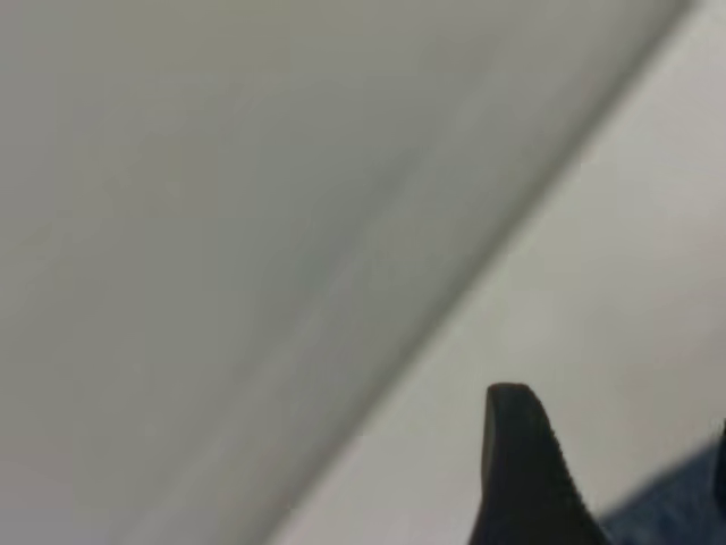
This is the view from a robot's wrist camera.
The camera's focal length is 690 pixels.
Depth-wise, of the point at (663,434) and the point at (678,157), the nearer is the point at (663,434).
The nearer to the camera, of the point at (32,33) and the point at (327,467), is the point at (32,33).
The estimated depth of the point at (327,194) from the camera is 40.8 centimeters.
The point at (121,360) sits 36.5 centimeters from the camera.
A straight line from the point at (678,157) to the point at (663,434) would be 17.8 centimeters long.
